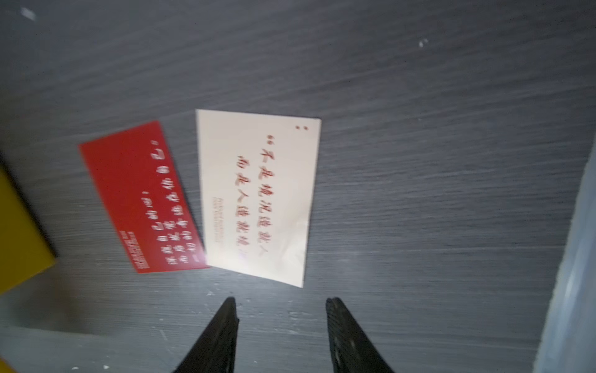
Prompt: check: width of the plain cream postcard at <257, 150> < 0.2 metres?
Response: yes

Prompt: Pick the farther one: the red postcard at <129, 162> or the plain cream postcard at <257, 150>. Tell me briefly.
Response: The red postcard, by depth.

